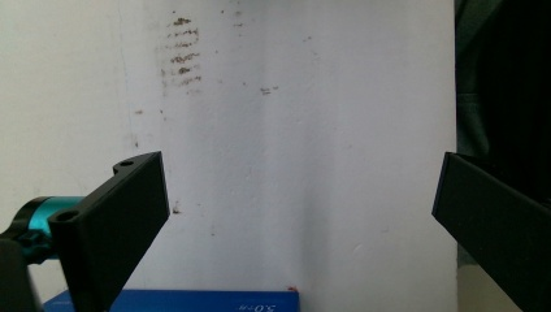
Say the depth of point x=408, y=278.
10.1 inches

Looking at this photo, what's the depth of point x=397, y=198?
9.9 inches

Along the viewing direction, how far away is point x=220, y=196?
10.7 inches

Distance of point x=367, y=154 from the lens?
9.9 inches

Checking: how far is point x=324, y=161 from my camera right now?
10.1 inches

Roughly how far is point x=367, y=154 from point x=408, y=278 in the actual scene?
4.8 inches

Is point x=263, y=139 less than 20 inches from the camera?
yes

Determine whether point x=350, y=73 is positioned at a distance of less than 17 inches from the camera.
yes

